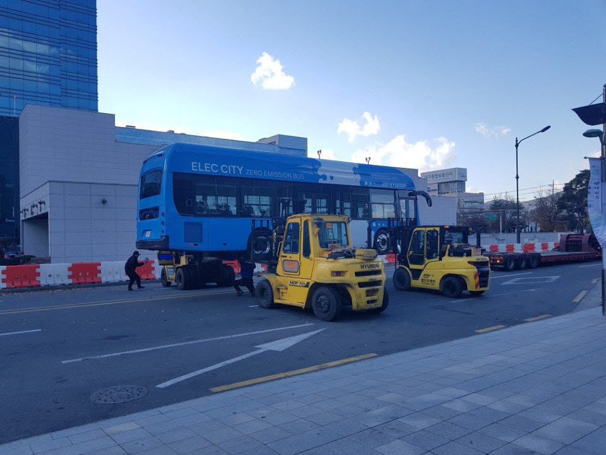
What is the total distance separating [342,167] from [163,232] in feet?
26.0

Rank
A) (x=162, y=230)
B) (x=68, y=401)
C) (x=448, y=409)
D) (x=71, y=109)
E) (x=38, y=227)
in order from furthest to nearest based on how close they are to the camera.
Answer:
(x=71, y=109)
(x=38, y=227)
(x=162, y=230)
(x=68, y=401)
(x=448, y=409)

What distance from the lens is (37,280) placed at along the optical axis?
18844mm

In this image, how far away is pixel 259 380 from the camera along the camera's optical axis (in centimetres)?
685

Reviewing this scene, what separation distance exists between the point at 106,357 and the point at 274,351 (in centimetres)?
285

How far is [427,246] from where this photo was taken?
16281 millimetres

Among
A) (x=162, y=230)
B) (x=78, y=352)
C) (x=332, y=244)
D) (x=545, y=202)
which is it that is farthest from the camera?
(x=545, y=202)

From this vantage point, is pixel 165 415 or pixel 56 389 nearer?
pixel 165 415

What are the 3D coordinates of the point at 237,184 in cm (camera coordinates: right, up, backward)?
(-225, 148, -1656)

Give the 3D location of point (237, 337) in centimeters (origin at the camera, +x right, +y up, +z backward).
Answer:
(-132, -220, -969)

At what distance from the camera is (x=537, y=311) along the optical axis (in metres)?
13.1

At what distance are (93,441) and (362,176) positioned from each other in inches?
657

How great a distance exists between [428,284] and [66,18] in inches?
3148

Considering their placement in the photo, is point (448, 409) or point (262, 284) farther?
point (262, 284)

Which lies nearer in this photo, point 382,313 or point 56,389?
point 56,389

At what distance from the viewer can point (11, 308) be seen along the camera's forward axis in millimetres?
13336

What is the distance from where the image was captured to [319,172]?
61.1 feet

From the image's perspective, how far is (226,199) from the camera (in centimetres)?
1620

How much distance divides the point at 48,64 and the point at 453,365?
83466 millimetres

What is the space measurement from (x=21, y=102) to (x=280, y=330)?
77688 mm

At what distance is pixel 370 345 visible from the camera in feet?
29.8

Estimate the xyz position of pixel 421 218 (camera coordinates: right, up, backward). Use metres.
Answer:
(14.84, 1.06, -60.50)

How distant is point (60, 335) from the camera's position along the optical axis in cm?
984
